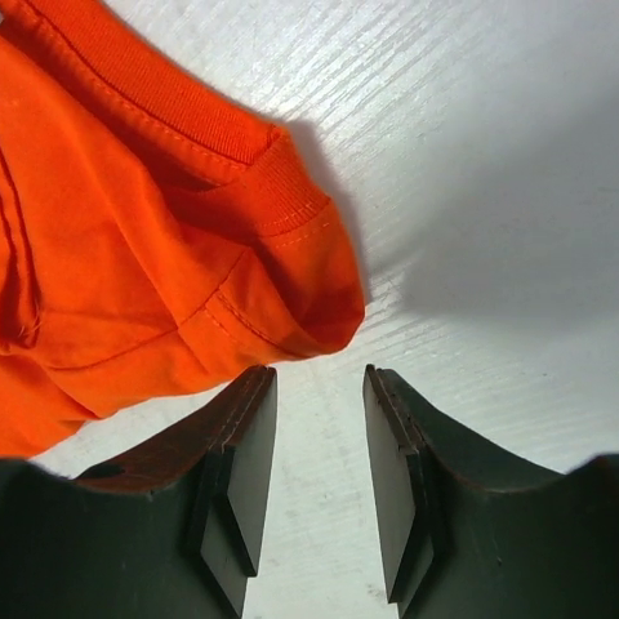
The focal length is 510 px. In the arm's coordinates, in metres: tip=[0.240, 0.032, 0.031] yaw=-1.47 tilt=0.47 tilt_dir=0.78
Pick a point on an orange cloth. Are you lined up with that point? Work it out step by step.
Orange cloth: at (127, 241)
Spot straight below the gripper: (323, 348)
Gap right in the picture ≈ -0.067 m
Gap up in the picture ≈ 0.027 m
Picture right, in the arm's axes = (cos(yaw), sin(yaw)) = (cos(-1.47), sin(-1.47)) = (0.101, -0.995)
Picture up, in the arm's axes = (-sin(yaw), cos(yaw)) = (0.995, 0.101)
Move = gap right × picture right + gap up × picture up = -0.067 × (0.101, -0.995) + 0.027 × (0.995, 0.101) = (0.020, 0.069) m
New position = tip + move = (0.240, 0.032) + (0.020, 0.069) = (0.260, 0.101) m
Length of the move = √(0.020² + 0.069²) = 0.072 m
Lined up (within 0.02 m)? 0.072 ≥ 0.02, so no
